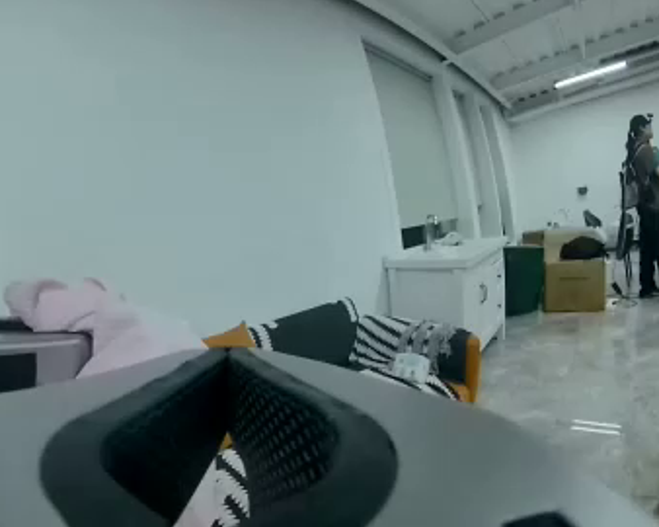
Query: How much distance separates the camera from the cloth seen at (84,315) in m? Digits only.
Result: 0.15
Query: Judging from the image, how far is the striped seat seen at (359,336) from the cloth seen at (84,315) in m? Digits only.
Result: 1.43
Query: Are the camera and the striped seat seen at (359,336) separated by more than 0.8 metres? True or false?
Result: true
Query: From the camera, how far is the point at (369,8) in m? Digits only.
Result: 1.94
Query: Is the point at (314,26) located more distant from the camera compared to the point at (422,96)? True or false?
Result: false
